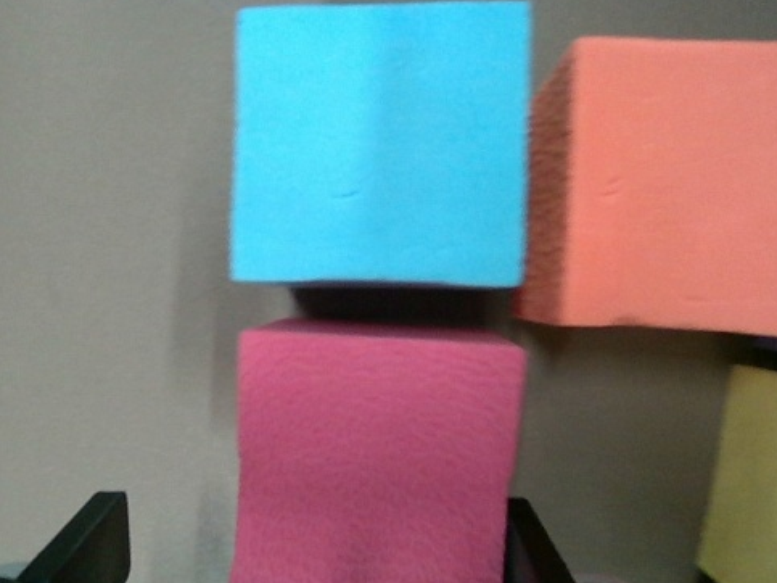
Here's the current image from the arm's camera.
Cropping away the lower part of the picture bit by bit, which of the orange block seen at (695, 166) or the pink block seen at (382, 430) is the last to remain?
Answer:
the orange block
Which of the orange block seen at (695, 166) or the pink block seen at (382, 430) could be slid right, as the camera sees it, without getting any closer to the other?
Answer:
the orange block
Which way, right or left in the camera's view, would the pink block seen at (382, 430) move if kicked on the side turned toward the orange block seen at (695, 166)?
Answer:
left
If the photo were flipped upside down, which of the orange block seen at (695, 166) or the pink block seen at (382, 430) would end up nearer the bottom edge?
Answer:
the orange block
